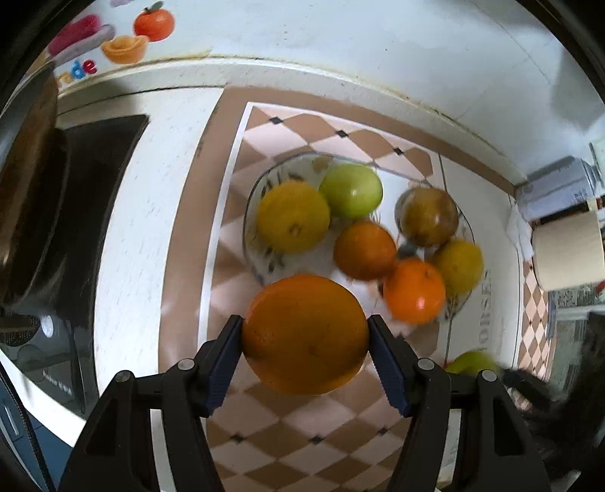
required jaw opening for the lemon seen at (293, 214) ... 0.054 meters
straight-line distance the lemon seen at (293, 214) to the fruit bowl seen at (269, 267) ... 0.057 meters
